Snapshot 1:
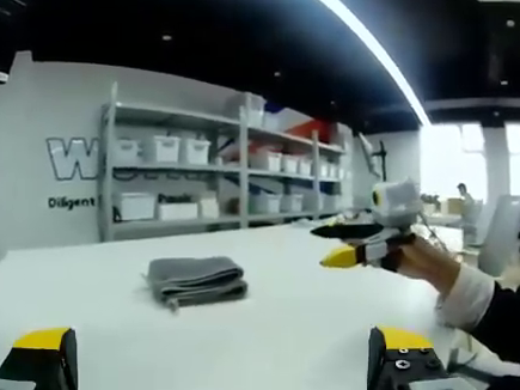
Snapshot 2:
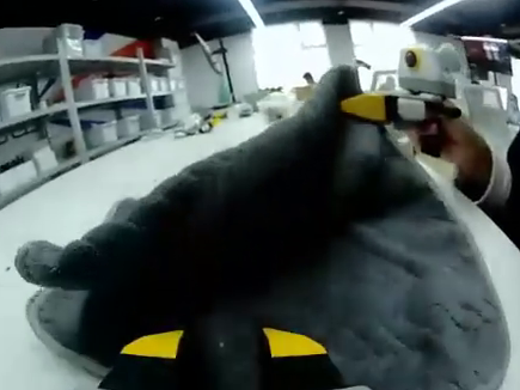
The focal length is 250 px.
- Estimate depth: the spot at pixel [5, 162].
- It's roughly 1.53 m from the lens.
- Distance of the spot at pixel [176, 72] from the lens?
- The camera is 4.46 m from the spot at pixel [176, 72].
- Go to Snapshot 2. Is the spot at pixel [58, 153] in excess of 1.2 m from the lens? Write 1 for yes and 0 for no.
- 1
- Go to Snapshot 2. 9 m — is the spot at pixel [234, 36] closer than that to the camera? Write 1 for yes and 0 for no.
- 1
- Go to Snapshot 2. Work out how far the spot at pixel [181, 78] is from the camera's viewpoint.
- Maybe 4.52 m.
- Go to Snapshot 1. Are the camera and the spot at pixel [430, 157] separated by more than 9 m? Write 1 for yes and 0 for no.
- 0
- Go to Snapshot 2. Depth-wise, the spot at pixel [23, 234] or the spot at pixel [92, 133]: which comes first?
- Closer: the spot at pixel [23, 234]
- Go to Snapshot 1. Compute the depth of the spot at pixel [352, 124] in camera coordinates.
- Its depth is about 5.53 m.
